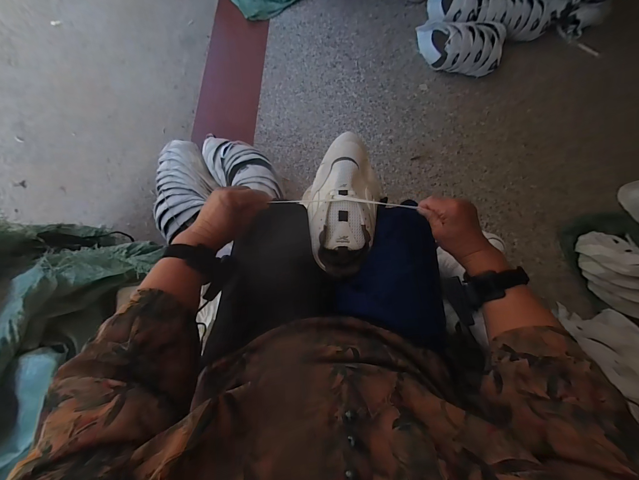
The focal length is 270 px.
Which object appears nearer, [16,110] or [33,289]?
[33,289]

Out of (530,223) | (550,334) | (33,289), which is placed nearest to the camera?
(550,334)

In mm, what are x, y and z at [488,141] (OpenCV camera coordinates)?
(650, -378, 1053)

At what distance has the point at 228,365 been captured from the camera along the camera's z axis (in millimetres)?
370

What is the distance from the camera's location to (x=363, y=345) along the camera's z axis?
36.3 cm

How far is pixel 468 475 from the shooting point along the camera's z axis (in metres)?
0.196

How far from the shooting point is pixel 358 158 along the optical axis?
46.3 cm

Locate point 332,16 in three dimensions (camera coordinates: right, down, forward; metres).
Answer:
(0.056, -0.939, 1.150)

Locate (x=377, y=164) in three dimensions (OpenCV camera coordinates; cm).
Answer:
(20.9, -26.9, 98.1)

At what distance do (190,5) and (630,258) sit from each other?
1.828 metres

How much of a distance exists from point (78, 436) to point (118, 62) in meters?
1.393

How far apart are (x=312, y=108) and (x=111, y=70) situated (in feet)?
2.677

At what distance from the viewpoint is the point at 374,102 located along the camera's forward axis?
105.5 cm

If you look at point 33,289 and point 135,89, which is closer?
point 33,289

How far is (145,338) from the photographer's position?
0.930 ft

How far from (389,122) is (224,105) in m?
0.625

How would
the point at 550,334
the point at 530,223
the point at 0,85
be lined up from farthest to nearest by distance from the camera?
the point at 0,85 → the point at 530,223 → the point at 550,334

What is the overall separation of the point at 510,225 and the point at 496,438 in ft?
3.102

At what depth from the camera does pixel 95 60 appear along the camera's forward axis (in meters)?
1.111

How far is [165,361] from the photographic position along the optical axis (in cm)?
29.0

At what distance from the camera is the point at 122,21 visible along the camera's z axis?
1.170 meters

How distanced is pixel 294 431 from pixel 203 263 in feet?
0.796

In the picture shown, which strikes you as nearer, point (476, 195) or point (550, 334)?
point (550, 334)
